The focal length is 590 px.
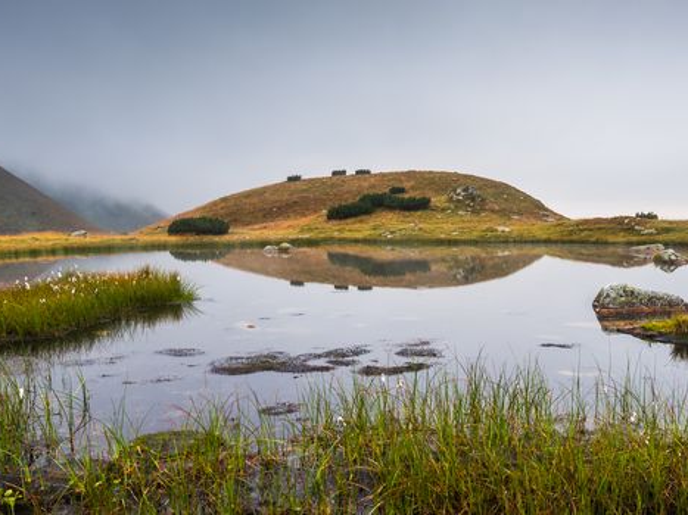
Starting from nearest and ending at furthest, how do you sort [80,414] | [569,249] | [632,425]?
[632,425] → [80,414] → [569,249]

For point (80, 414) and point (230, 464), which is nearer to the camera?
point (230, 464)

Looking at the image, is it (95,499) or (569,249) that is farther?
(569,249)

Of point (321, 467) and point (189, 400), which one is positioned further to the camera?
point (189, 400)

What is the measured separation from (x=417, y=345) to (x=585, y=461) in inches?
282

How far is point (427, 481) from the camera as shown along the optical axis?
5.50 metres

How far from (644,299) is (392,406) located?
1276 centimetres

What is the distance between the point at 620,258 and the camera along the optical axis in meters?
38.6

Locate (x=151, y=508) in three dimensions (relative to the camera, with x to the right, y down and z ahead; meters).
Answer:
(-1.64, 2.14, 5.03)

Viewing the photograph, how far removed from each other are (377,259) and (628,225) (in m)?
31.6

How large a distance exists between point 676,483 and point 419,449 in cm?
238

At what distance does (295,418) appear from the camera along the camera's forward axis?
8.06 m

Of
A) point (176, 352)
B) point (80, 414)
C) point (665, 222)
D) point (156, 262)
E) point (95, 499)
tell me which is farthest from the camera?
point (665, 222)

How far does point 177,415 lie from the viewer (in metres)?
8.41

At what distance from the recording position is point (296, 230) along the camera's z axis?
71509mm

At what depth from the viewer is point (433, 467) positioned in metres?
5.56

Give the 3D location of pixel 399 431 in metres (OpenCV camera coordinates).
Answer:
(0.62, 1.93, 6.58)

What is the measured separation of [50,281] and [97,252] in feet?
107

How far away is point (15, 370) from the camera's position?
35.0 feet

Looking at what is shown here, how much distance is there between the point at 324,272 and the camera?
1213 inches

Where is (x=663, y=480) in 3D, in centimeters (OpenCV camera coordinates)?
(285, 199, 533)

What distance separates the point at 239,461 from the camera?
5923mm

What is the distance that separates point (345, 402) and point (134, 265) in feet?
97.8
